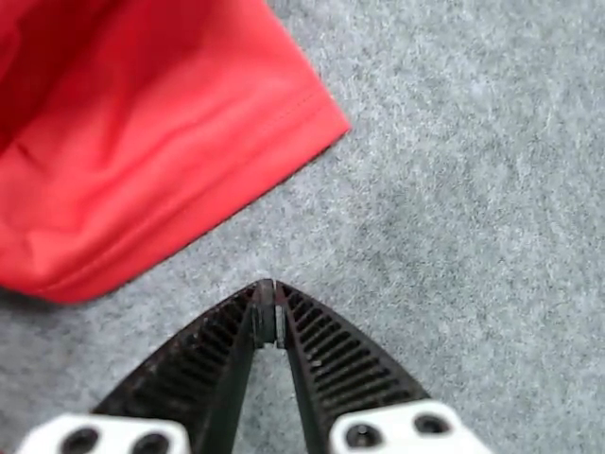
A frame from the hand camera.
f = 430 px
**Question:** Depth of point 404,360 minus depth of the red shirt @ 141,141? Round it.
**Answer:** Something like 4 cm.

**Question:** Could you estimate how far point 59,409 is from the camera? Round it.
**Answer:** The depth is 13 cm.

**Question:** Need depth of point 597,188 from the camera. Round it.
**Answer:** Roughly 21 cm.

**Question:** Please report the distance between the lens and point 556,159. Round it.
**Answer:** The depth is 20 cm.

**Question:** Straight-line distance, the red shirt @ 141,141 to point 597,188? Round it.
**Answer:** Just about 21 cm.

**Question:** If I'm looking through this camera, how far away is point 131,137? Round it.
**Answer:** Roughly 14 cm.

